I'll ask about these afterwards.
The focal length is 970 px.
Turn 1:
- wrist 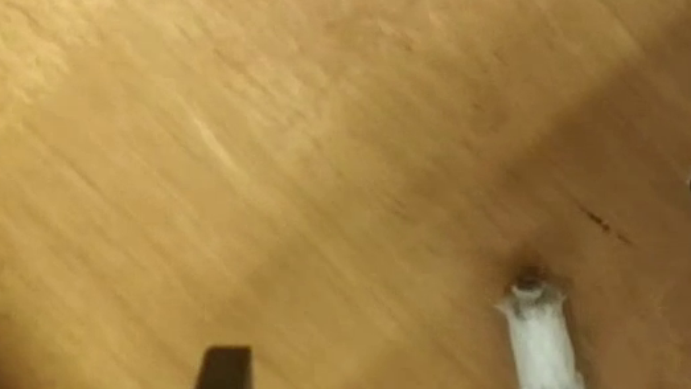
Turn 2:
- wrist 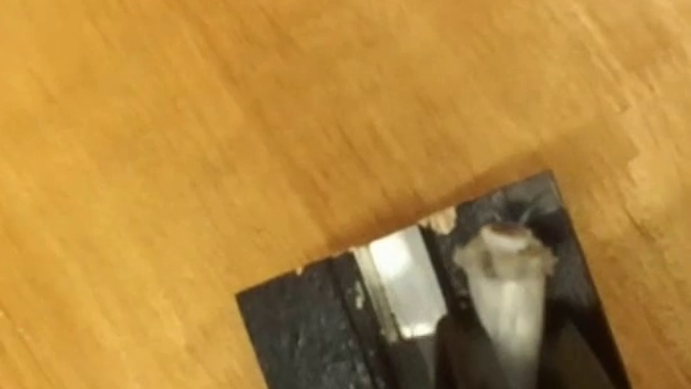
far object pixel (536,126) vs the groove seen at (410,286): Pixel (536,126).
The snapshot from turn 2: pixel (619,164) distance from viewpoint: 9 inches.
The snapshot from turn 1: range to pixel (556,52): 9 inches.
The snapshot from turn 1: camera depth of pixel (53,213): 10 inches.
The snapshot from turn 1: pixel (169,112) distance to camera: 10 inches.
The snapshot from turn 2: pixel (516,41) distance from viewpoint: 10 inches.
